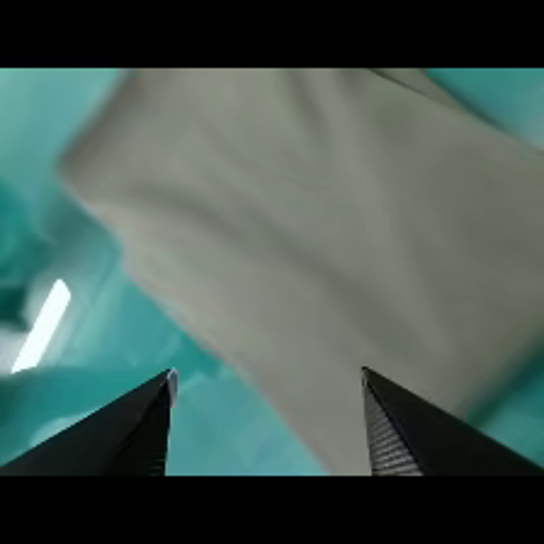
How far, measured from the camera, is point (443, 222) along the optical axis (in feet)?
0.787

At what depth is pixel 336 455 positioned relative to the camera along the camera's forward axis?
0.900ft

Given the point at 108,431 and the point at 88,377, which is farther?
the point at 88,377

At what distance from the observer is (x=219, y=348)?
1.047ft

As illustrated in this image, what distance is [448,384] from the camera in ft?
0.784

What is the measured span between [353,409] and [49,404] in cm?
25.7

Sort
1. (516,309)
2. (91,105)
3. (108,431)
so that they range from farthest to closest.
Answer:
1. (91,105)
2. (516,309)
3. (108,431)

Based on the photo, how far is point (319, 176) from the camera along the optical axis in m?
0.276

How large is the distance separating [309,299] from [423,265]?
60 mm

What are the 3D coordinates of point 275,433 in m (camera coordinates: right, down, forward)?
(0.021, 0.070, 0.296)

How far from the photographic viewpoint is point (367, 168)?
26.1cm

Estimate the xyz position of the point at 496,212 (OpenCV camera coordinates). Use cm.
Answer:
(10.6, -3.6, 22.6)

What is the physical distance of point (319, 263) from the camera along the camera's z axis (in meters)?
0.277

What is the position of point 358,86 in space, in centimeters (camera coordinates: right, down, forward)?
(5.7, -10.2, 26.2)

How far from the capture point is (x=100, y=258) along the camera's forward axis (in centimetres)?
38.6

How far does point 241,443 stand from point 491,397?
0.446 feet

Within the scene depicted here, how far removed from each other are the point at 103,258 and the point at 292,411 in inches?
6.95

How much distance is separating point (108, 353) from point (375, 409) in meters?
0.251

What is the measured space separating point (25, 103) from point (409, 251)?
0.337m

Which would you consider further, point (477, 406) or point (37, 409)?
point (37, 409)

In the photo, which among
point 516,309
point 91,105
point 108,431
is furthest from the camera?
point 91,105

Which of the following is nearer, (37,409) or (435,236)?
(435,236)

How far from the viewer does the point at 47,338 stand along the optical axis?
0.429m
